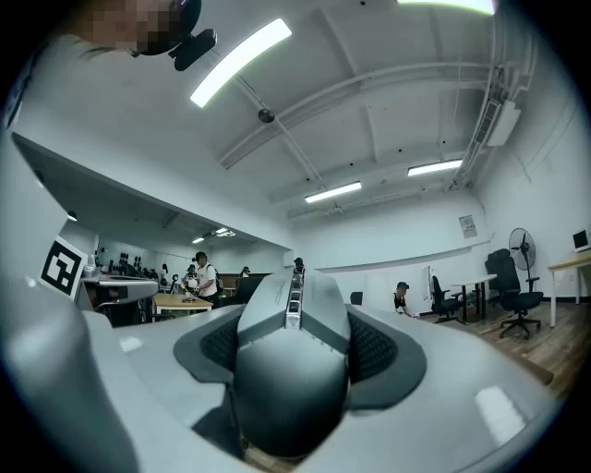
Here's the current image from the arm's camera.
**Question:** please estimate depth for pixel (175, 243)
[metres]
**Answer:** 5.61

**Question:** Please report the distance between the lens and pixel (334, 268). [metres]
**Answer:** 4.16

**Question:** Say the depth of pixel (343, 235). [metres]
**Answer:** 4.17

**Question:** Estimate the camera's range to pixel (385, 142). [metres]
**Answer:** 2.24

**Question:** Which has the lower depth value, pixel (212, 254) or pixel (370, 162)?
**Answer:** pixel (370, 162)

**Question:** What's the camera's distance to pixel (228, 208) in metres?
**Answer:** 2.77

